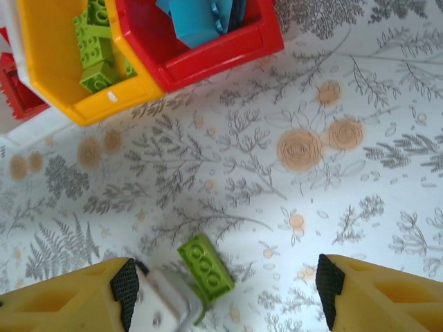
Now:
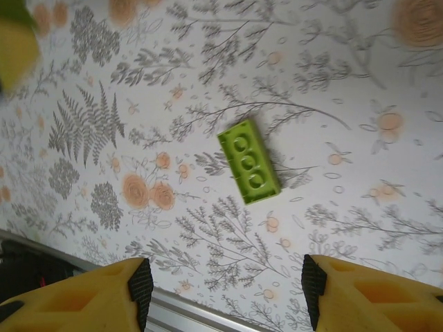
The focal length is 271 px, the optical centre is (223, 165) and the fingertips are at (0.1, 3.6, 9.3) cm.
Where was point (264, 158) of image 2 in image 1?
[216, 261]
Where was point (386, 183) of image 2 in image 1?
[307, 266]
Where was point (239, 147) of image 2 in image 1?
[195, 255]
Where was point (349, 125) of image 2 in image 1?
[271, 227]
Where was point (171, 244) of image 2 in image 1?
out of view
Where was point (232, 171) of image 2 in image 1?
[193, 276]
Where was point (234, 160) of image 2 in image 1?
[193, 267]
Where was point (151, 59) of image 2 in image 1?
[117, 192]
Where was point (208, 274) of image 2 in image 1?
out of view
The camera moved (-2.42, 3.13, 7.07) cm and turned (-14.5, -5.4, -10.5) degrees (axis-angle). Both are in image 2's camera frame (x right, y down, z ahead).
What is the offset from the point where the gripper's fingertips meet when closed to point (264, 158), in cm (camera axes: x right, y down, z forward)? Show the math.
In image 1: (216, 261)
Lens distortion: small
Corrected for the turn = (216, 261) rotated by (14.5, 5.4, 10.5) degrees = (231, 189)
Shift in x = 231 - 264 = -33 px
Pixels from centre = 231 - 223 = 8 px
Depth = (focal length · move right - pixels from centre · move ahead) / shift = (271 · (-2.42) - 8 · 7.07) / (-33) = (-655.82 - 56.56) / (-33) = -712.38 / (-33) = 21.6 cm
Right of the camera = (x - centre x) · depth / focal length = (264 - 223) · 21.6 / 271 = 3.3 cm
Down from the camera = (y - centre y) · depth / focal length = (158 - 165) · 21.6 / 271 = -0.6 cm
Offset = (right, down, depth) - fingertips = (3.3, -0.6, 21.6) - (0.1, 3.6, 9.3) = (3.2, -4.2, 12.3) cm
Would the fingertips close on that exact spot? no
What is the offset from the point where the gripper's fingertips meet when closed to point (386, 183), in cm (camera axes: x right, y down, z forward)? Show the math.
In image 1: (307, 266)
Lens distortion: small
Corrected for the turn = (307, 266) rotated by (14.5, 5.4, 10.5) degrees = (316, 210)
Shift in x = 316 - 386 = -70 px
Pixels from centre = 316 - 223 = 93 px
Depth = (focal length · move right - pixels from centre · move ahead) / shift = (271 · (-2.42) - 93 · 7.07) / (-70) = (-655.82 - 657.51) / (-70) = -1313.33 / (-70) = 18.8 cm
Right of the camera ≈ 11.5 cm
Down from the camera ≈ 1.2 cm
Offset = (right, down, depth) - fingertips = (11.5, 1.2, 18.8) - (0.1, 3.6, 9.3) = (11.4, -2.4, 9.5) cm
Would the fingertips close on that exact spot? no
